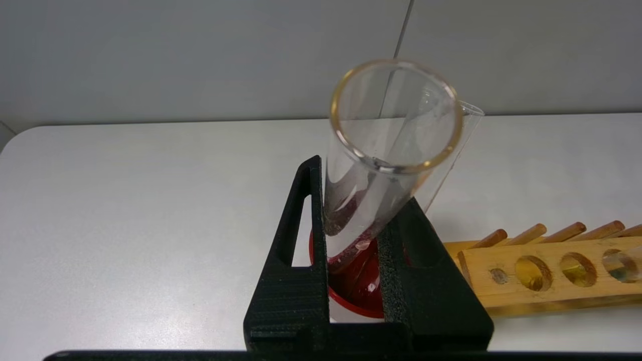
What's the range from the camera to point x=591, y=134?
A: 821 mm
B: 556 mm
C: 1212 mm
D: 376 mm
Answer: D
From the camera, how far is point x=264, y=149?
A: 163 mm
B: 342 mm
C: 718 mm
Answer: B
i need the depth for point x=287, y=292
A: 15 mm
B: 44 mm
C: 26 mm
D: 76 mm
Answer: D
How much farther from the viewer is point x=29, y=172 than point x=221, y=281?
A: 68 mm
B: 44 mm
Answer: B
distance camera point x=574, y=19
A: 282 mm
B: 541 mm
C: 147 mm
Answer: A
